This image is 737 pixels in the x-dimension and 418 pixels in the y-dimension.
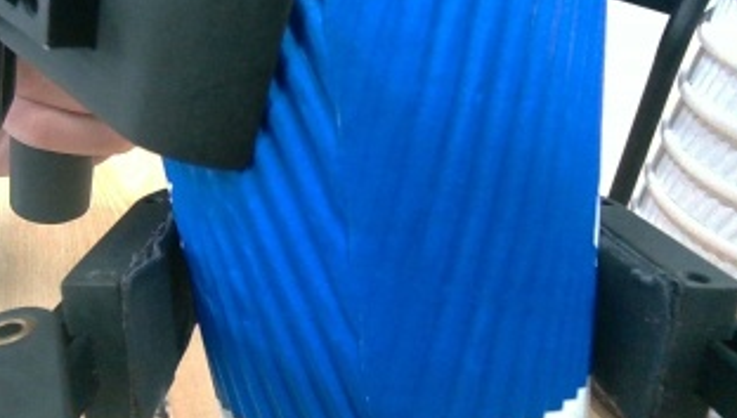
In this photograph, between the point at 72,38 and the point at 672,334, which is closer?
the point at 72,38

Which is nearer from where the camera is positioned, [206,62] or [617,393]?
[206,62]

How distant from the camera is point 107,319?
0.063 meters

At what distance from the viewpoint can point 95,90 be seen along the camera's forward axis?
52 millimetres

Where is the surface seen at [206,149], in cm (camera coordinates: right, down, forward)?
(-1.7, -0.6, 5.3)

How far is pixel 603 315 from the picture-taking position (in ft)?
0.263

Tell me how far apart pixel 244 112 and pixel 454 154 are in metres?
0.022

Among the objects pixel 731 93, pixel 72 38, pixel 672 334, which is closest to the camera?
pixel 72 38

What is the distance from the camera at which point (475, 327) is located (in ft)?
0.219

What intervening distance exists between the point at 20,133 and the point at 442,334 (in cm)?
12.9

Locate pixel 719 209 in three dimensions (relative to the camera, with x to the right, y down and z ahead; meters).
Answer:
(0.089, 0.000, 0.137)

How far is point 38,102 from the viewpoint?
0.128m

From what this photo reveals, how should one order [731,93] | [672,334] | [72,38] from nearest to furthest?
[72,38]
[672,334]
[731,93]

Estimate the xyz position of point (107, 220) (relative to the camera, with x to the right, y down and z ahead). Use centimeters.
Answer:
(-13.5, 0.6, 25.6)

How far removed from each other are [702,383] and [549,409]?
19 mm

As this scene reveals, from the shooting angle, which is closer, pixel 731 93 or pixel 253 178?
pixel 253 178

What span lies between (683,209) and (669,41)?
0.046m

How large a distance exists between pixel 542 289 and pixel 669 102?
104 mm

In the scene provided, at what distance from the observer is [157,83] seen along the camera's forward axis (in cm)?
4.8

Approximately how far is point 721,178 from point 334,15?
123 millimetres

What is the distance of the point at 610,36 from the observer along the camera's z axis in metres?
0.455

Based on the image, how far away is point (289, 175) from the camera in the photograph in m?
0.060

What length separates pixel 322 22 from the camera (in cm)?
5.2
